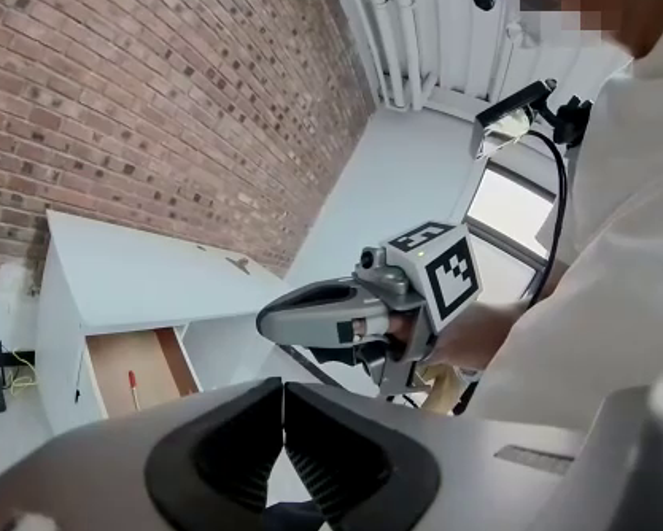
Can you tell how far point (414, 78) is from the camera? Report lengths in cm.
~158.4 cm
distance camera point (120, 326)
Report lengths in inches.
~14.7 in
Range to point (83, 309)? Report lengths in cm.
~30.7 cm
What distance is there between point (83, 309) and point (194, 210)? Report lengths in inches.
~34.8 in
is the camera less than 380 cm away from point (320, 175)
yes
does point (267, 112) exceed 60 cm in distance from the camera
yes
